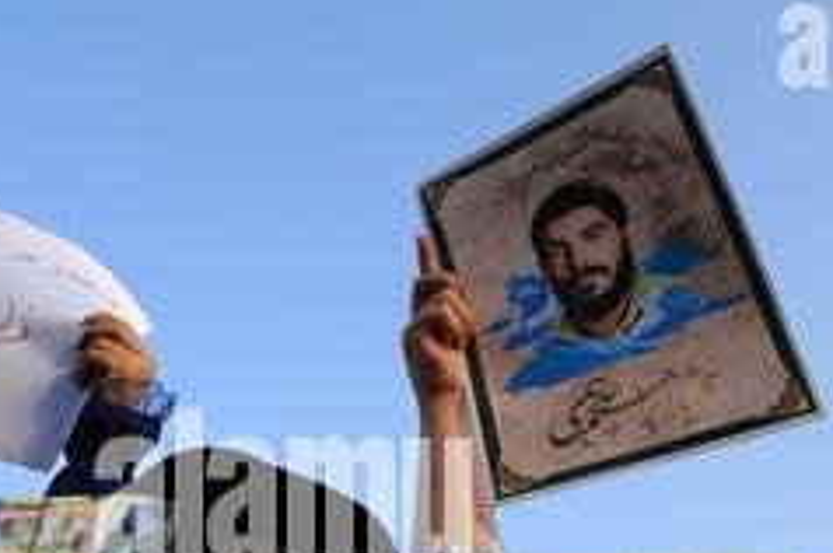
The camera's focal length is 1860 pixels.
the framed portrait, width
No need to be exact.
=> Approx. 0.2 meters.
